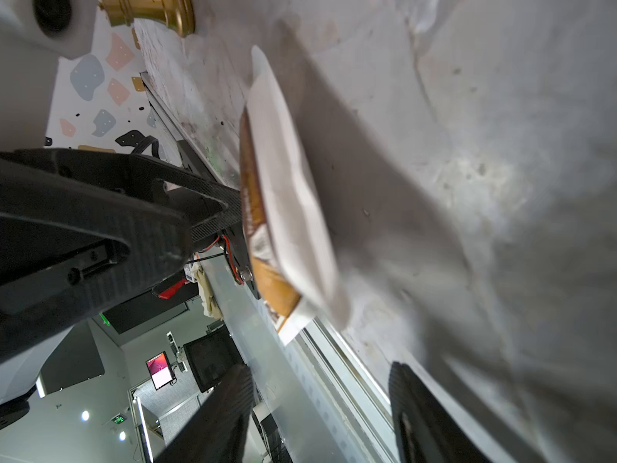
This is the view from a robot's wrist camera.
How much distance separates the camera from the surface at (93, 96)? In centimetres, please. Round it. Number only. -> 42
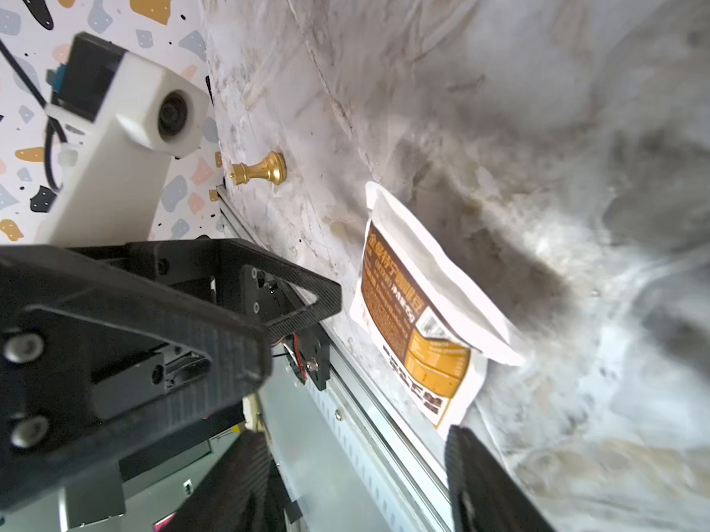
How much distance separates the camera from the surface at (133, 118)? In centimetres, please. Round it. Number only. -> 13
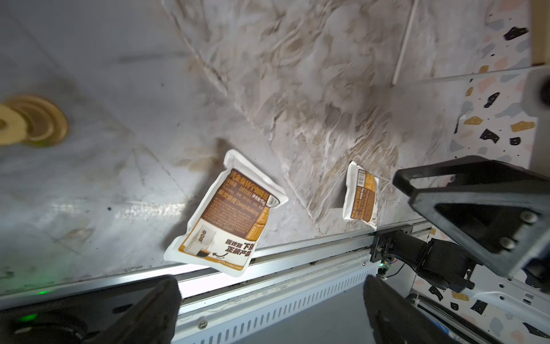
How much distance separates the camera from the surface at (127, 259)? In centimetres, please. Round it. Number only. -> 17
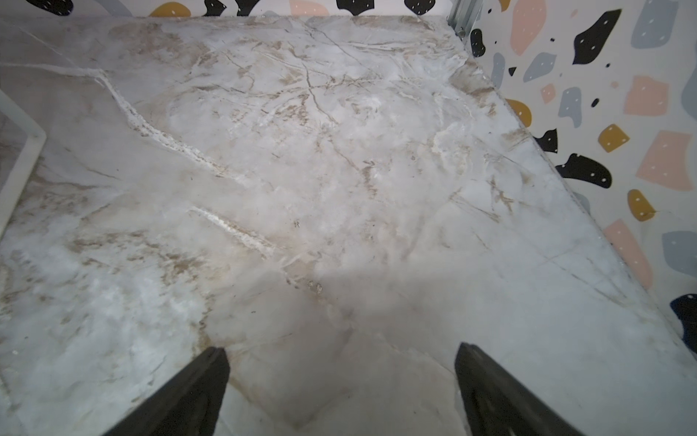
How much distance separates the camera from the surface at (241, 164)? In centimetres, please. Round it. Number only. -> 20
